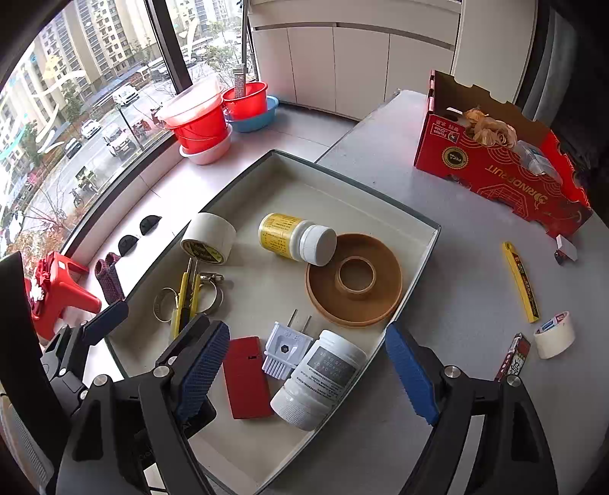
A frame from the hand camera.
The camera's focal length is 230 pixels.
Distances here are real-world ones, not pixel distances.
distance between pixel (251, 261) and pixel (185, 149): 1.200 meters
range pixel (207, 209) to pixel (252, 70): 1.613 meters
pixel (207, 209) camera range: 0.223 meters
depth of pixel (261, 370): 0.166 meters
pixel (333, 435) distance from pixel (261, 370): 0.080 meters
pixel (251, 261) z-depth: 0.221 meters
front-most of pixel (333, 435), pixel (353, 112): Pixel (333, 435)
depth of pixel (185, 149): 1.055 meters
